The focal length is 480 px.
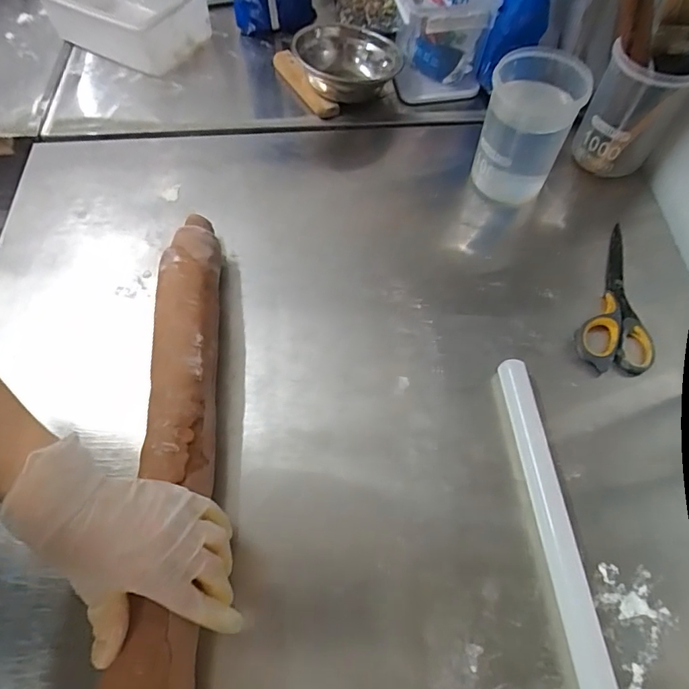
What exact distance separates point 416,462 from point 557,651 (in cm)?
17.8

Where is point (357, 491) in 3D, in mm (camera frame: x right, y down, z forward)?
(12, 136, 441)

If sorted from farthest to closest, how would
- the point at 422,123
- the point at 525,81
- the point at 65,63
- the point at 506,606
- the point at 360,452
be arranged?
the point at 65,63 → the point at 422,123 → the point at 525,81 → the point at 360,452 → the point at 506,606

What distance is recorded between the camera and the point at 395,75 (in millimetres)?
632

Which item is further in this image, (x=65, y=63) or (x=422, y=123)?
(x=65, y=63)

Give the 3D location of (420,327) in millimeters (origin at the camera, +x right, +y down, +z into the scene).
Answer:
(82, -19, 518)

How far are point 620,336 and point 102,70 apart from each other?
800mm

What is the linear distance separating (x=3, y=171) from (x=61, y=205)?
1.992 feet

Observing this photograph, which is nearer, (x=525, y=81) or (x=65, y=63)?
(x=525, y=81)

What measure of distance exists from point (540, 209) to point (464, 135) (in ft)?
0.525

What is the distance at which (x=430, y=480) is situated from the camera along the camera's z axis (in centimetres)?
43.8

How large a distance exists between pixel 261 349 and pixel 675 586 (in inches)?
21.41

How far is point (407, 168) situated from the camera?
697 millimetres

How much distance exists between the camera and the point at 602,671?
0.361 m

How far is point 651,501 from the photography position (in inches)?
22.45

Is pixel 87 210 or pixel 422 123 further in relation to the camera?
pixel 422 123

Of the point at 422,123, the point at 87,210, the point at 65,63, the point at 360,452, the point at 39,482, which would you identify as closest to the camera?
the point at 39,482

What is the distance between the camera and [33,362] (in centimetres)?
56.8

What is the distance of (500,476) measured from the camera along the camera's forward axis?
0.436 meters

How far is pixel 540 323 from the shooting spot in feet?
1.686

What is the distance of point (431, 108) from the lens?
0.670 metres

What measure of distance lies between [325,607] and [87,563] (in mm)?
198

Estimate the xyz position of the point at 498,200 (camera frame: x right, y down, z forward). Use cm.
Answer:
(19.3, -18.0, 59.9)
